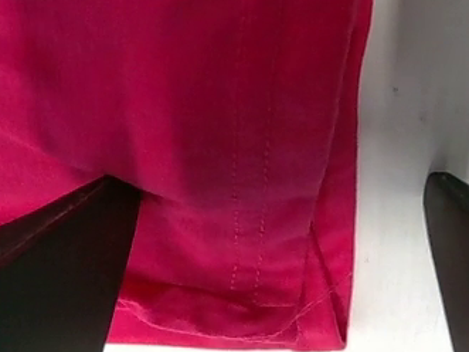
1. Please report the distance between the fingertips and the crimson cloth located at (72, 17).
[a] 106mm
[b] 42mm
[c] 67mm
c
